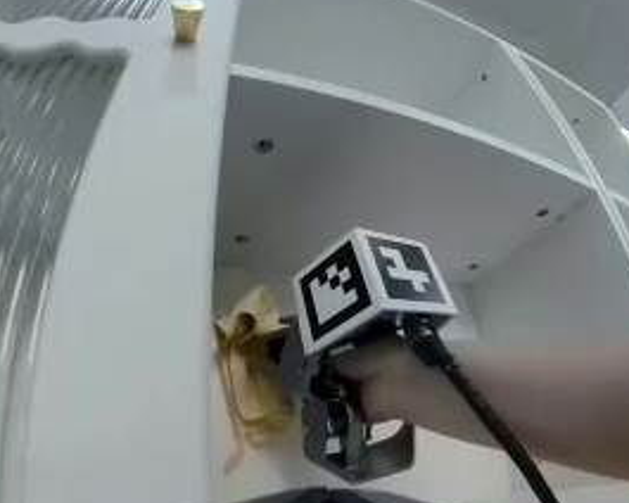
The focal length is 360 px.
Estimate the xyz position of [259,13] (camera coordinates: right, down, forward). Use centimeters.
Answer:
(-7.4, -32.6, 45.1)

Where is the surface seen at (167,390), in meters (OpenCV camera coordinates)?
(-0.047, 0.043, 0.103)

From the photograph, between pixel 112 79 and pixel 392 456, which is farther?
pixel 392 456

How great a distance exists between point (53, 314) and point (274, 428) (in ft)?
0.879

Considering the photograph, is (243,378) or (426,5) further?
(426,5)

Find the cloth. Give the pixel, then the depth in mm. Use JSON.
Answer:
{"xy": [248, 378], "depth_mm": 331}

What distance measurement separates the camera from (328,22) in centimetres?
47.2

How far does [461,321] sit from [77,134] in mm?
489

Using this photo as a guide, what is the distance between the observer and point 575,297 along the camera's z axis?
34.4cm

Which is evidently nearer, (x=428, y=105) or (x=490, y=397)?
(x=490, y=397)

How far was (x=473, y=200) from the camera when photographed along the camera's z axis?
349 mm

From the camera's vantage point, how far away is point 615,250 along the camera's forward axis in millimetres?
308

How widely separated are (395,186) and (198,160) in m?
0.211

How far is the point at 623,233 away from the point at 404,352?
301 mm

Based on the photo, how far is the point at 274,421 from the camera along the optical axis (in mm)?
316

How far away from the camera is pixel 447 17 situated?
47.4 centimetres

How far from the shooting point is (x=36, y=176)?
13.6 cm

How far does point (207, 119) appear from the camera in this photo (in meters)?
0.175
